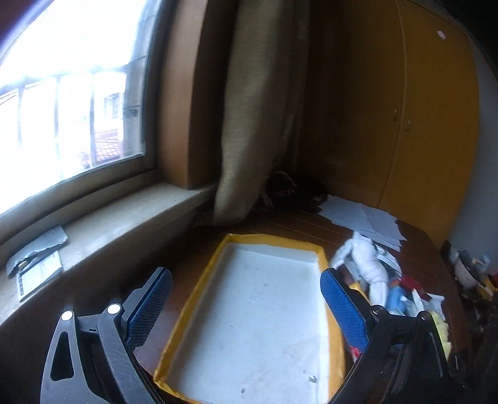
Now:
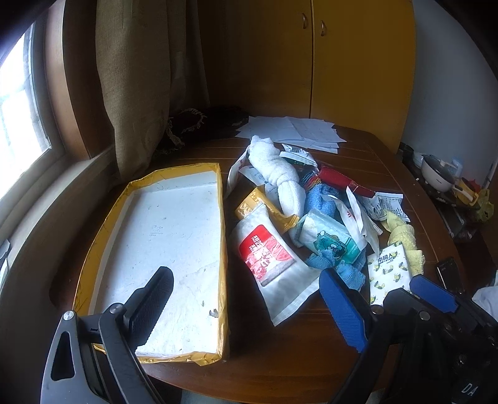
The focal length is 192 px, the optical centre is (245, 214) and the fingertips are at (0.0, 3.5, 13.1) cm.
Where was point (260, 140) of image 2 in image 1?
[363, 238]
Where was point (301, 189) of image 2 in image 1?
[388, 289]
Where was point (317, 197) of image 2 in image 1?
[395, 297]
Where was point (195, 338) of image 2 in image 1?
[295, 399]
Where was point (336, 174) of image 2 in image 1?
[410, 279]
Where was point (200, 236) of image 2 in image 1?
[301, 312]
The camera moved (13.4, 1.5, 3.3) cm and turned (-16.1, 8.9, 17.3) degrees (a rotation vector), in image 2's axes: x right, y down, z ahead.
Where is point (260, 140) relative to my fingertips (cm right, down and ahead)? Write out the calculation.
Same point in image 1: (363, 238)
Lens distortion: too large to triangulate
Estimated depth ~ 29.7 cm
Right of the camera ~ 2.4 cm
Down from the camera ~ -12.2 cm
From the fingertips = (right, down, depth) - fingertips = (2.4, -12.2, 29.7) - (0.0, 3.5, 13.1) = (2.4, -15.7, 16.6) cm
Between the fingers? no
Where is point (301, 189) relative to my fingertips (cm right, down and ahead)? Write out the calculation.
Same point in image 1: (388, 289)
Lens distortion: too large to triangulate
Estimated depth ~ 24.4 cm
Right of the camera ~ 7.3 cm
Down from the camera ~ -3.3 cm
From the fingertips = (right, down, depth) - fingertips = (7.3, -3.3, 24.4) - (0.0, 3.5, 13.1) = (7.3, -6.8, 11.3) cm
Between the fingers? no
